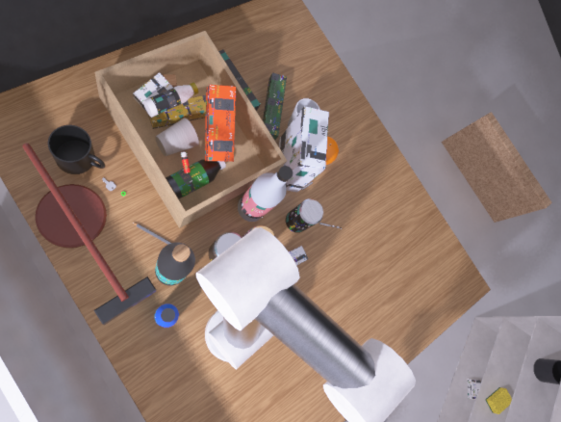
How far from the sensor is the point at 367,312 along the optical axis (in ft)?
3.924

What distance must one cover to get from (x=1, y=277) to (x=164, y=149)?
0.470m

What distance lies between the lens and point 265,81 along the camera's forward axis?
1.272 metres

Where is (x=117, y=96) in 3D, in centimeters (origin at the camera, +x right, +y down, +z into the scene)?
(-42.5, -29.8, 112.5)

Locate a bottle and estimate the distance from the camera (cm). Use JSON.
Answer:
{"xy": [169, 98], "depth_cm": 104.8}

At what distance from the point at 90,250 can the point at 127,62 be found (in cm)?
55.7

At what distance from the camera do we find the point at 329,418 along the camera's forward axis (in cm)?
109.7

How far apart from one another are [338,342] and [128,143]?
2.461 feet

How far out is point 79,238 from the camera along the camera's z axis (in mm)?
1003

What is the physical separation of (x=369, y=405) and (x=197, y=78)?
3.074ft

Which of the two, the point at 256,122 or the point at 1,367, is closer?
the point at 1,367

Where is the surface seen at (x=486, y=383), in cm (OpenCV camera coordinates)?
(84.8, 71.1, 179.1)

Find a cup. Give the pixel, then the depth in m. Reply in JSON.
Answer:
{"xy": [177, 138], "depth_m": 1.074}

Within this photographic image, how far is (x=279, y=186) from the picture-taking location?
0.929 meters

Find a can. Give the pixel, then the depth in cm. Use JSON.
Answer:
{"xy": [304, 216], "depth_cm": 107.4}

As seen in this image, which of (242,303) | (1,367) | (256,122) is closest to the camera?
(242,303)

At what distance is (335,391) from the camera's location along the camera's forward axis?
2.202 ft

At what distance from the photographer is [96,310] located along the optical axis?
0.638 metres

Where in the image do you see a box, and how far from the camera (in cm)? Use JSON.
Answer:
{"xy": [274, 103], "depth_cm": 122.3}

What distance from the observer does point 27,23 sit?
96.1 cm
